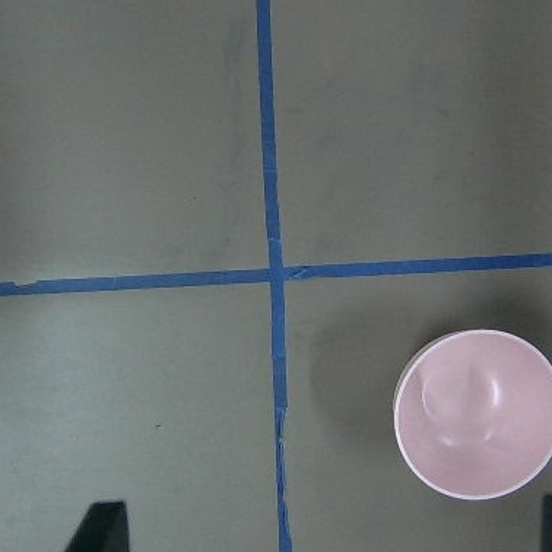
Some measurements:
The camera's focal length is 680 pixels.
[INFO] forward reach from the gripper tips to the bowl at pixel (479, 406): 0.35 m.
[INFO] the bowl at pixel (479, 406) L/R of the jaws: Right.
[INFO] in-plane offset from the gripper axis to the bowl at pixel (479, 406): 0.14 m to the right, 0.08 m down.
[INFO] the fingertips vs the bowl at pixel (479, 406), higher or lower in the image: Lower.
